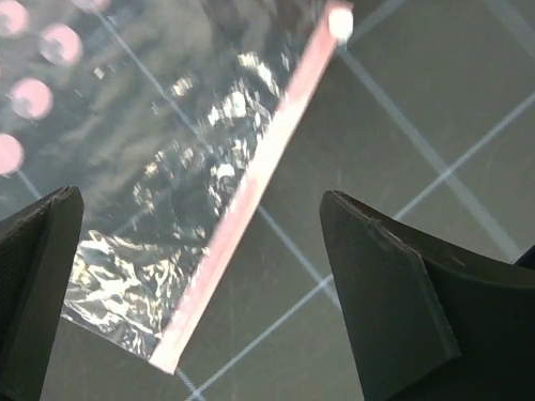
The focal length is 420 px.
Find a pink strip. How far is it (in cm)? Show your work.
Location: (232, 227)
Opposite edges: (160, 369), (343, 2)
Size in pixels = sqrt((343 - 160)**2 + (369 - 2)**2) = 410 px
Physical size ~ 26.5 cm
Distance = focal length * physical size / size in pixels = 420 * 26.5 / 410 = 27.1 cm
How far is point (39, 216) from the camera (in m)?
0.12
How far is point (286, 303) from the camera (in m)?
0.27
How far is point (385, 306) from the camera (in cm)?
9.6
